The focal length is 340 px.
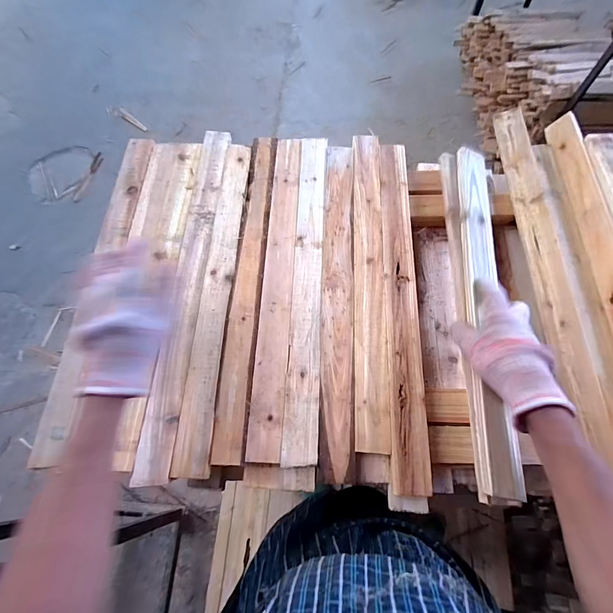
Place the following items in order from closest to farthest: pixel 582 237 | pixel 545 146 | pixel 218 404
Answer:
pixel 218 404, pixel 582 237, pixel 545 146

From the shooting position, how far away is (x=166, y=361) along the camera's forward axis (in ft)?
1.408

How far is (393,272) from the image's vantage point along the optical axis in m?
0.464

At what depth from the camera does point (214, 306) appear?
0.456 metres

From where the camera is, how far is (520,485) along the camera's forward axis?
0.343 metres

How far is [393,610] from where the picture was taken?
23.4 centimetres

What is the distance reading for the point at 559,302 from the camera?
44.4cm

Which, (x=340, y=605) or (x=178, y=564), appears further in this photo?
(x=178, y=564)

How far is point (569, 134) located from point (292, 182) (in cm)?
44.5

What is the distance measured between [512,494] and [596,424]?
146 mm

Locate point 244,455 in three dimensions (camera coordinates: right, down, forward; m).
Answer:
(-0.071, 0.171, 0.388)

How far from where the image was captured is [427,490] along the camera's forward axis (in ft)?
1.208

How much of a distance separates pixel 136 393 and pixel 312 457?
0.200m

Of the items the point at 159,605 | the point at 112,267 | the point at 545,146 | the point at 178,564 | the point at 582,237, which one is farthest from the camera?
the point at 178,564

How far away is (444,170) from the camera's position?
0.531 meters

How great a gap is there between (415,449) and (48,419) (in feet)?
1.421

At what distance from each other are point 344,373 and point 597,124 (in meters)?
2.117

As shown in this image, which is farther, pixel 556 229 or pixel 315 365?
pixel 556 229

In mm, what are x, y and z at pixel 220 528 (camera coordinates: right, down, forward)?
(-280, 722, 1100)

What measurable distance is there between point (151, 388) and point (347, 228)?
1.108ft

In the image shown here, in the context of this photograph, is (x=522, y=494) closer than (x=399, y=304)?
Yes

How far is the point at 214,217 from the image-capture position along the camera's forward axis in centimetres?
51.1

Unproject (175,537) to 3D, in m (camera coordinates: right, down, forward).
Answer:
(-0.596, 1.048, 1.537)
